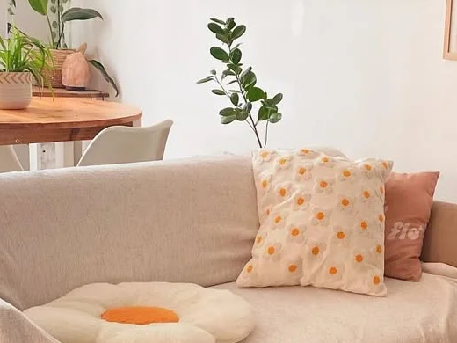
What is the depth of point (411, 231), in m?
2.779
